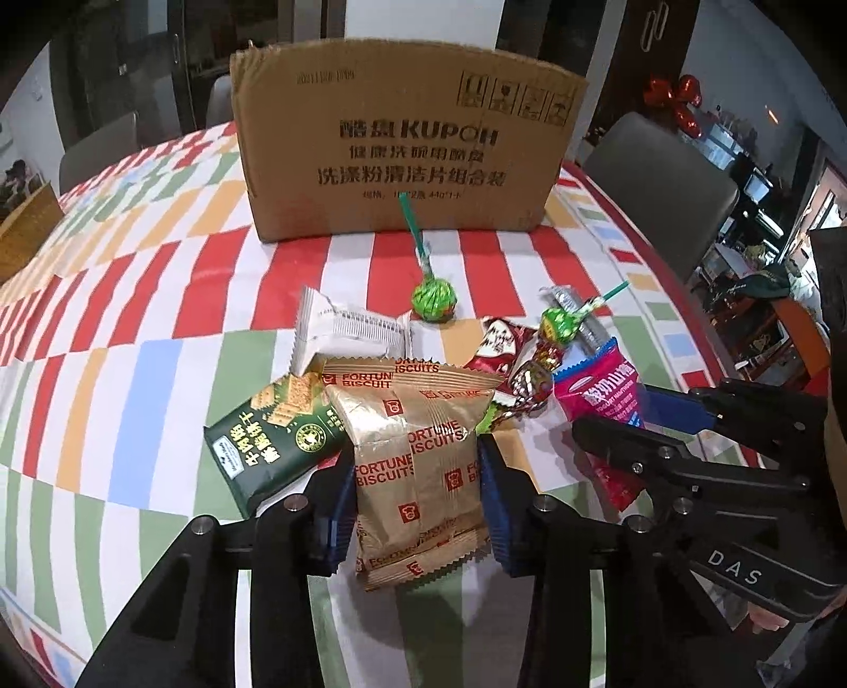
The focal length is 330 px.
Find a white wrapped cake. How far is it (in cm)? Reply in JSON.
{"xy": [344, 334], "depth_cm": 14.5}
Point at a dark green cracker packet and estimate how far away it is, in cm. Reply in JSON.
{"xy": [276, 429], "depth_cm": 13.8}
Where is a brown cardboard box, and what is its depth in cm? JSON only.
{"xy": [408, 143], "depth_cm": 17.3}
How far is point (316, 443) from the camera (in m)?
0.138
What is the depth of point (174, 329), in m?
0.173
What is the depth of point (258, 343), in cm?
17.4
